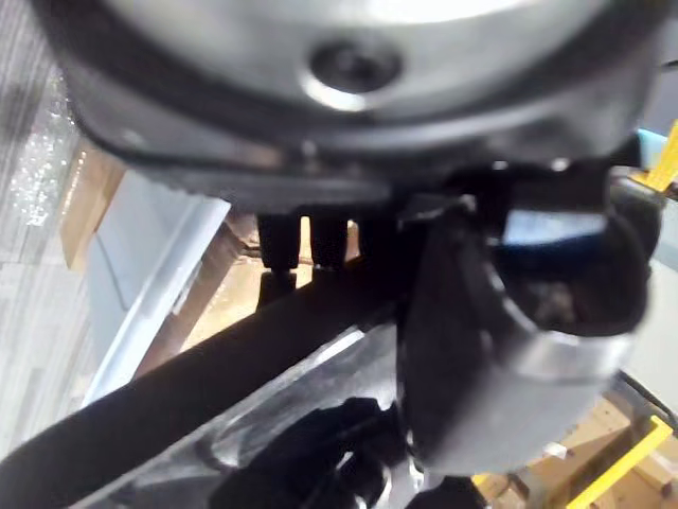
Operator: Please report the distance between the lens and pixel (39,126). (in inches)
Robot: 22.9 in
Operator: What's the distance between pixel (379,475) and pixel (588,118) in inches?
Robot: 3.6 in
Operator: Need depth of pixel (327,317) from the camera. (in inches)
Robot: 3.5 in
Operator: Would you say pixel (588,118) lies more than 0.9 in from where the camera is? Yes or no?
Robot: Yes
